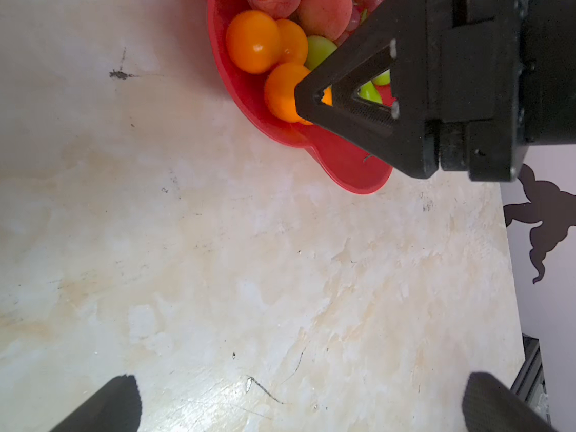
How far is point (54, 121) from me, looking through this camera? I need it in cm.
15.7 cm
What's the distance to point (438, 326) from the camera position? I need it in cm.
38.5 cm
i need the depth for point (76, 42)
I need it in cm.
16.4 cm
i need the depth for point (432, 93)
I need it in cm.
11.4 cm
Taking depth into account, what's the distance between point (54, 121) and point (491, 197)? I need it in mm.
565 mm
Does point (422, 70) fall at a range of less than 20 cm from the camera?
yep
